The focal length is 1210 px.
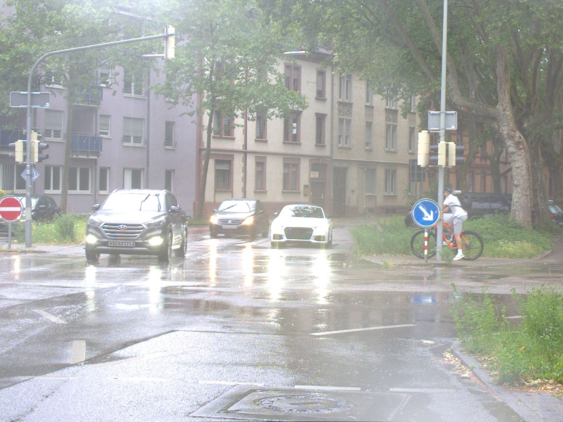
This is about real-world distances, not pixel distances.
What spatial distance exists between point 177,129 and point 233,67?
5434 mm

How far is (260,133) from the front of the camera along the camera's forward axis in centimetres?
7783

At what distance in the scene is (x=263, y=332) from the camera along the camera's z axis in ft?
41.2

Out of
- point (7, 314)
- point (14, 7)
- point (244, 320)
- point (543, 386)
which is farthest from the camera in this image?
point (14, 7)

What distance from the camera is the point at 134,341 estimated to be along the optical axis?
38.3 ft

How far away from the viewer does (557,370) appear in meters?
9.63

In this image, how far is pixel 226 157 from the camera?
74588 mm

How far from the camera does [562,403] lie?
884 centimetres

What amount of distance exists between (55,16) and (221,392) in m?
48.8

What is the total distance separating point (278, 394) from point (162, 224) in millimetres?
17893

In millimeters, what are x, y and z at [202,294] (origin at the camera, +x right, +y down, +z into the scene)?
(-1080, 1138, 16503)

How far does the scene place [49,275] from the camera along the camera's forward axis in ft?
98.6

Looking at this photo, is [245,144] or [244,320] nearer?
[244,320]

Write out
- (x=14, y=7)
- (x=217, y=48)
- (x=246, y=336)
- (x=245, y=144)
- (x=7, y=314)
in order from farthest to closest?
(x=245, y=144)
(x=217, y=48)
(x=14, y=7)
(x=7, y=314)
(x=246, y=336)

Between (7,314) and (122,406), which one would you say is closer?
(122,406)

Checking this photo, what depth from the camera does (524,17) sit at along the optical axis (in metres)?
40.6

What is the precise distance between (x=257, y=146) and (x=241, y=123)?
87.7 inches

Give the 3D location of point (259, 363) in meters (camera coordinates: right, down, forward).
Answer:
(-0.19, 1.30, 10.37)

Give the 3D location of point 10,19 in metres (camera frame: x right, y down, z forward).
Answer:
(-13.21, -9.29, 58.81)

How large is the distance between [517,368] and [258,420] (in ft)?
8.58

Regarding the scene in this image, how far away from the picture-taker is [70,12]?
5326 cm

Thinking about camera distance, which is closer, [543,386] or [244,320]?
[543,386]

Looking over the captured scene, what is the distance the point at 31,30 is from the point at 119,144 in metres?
13.5
